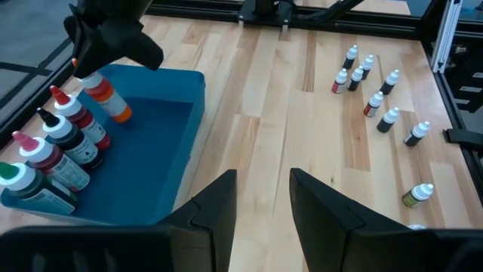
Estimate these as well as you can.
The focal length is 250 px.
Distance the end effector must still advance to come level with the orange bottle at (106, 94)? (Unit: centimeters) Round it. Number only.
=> 26
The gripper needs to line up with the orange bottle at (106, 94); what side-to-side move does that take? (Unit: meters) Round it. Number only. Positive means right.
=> -0.21
